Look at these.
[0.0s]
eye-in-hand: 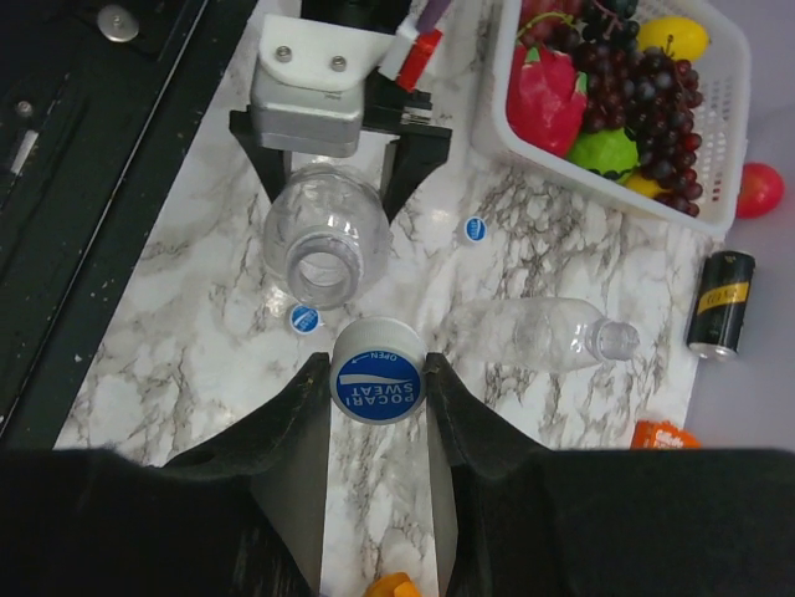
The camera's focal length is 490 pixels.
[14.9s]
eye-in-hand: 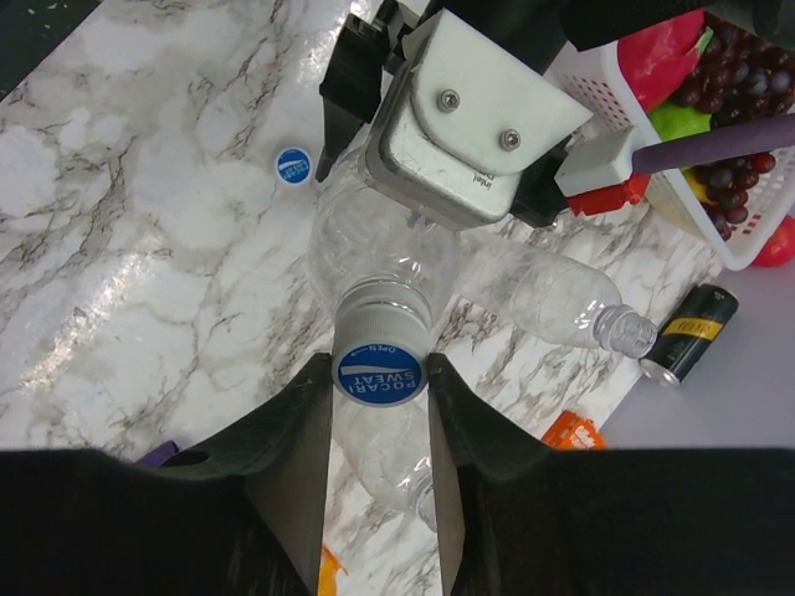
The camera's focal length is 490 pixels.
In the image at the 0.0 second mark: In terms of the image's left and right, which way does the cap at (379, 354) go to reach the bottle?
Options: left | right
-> right
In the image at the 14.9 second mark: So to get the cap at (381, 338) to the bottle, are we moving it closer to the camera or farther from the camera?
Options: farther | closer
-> farther
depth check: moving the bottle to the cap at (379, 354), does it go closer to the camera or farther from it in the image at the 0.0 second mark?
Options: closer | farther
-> closer
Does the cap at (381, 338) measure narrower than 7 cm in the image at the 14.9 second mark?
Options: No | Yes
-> Yes
